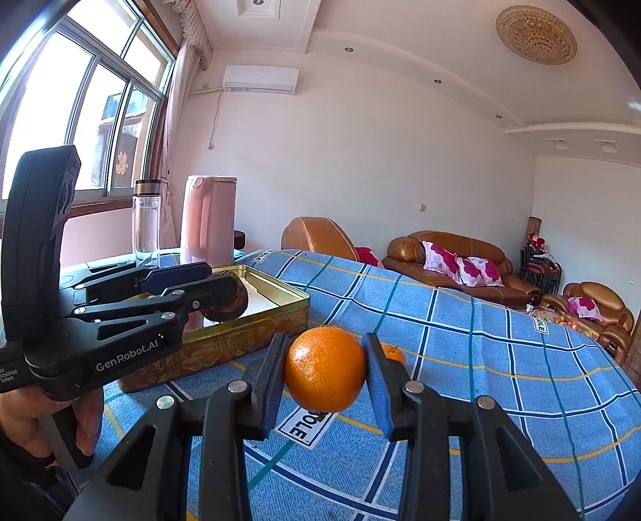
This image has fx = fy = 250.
1. Checking: how far is the surface at (x=220, y=119) from my camera right now, in m? Just the number.
2.07
2. From the camera's viewpoint, is the surface at (x=215, y=413) closer in than the surface at (x=250, y=212)? Write 1 for yes and 0 for no.
1
3. Find the depth of the surface at (x=392, y=265). Use m. Just the number.
2.50
4. Estimate the camera's range to the surface at (x=168, y=188). Use m. Just the number.
2.00
5. Is distance camera to the surface at (x=533, y=274) smaller than 1 meter? Write 1 for yes and 0 for no.
0
6. how far away is the surface at (x=533, y=274) from the surface at (x=215, y=413)
Use m. Just the number.
4.13
